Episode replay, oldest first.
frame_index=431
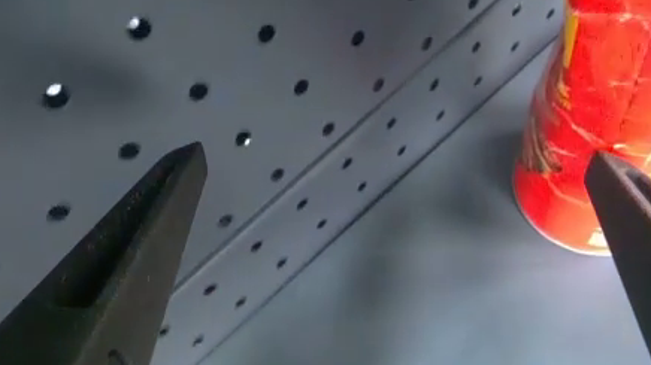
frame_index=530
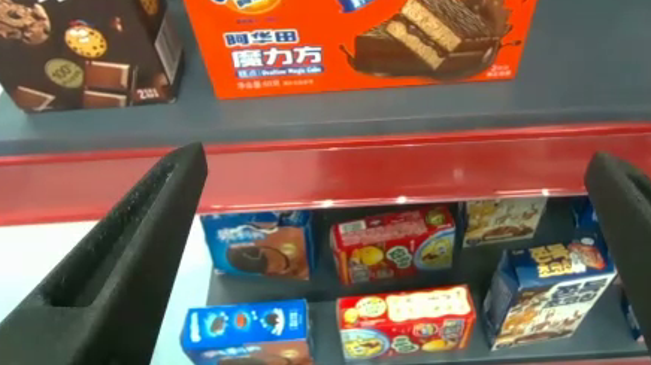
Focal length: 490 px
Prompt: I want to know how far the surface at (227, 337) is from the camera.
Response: Approx. 50.2 cm.

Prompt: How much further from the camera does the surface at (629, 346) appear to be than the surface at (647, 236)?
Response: Approx. 42.4 cm.

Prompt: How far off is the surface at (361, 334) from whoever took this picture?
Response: Approx. 50.7 cm.

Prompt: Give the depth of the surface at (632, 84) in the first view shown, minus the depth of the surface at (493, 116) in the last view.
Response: -11.4 cm.

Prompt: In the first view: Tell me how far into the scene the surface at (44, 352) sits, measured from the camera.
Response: Approx. 7.3 cm.

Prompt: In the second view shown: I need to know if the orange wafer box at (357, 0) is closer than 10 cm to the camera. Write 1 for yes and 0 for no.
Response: 0

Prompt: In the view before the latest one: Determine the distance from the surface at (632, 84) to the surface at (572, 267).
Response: Approx. 9.4 cm.

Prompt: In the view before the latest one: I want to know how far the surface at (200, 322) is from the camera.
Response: Approx. 21.0 cm.

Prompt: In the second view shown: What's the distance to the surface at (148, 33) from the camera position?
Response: Approx. 24.6 cm.

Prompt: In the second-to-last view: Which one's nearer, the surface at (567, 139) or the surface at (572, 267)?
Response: The surface at (567, 139).

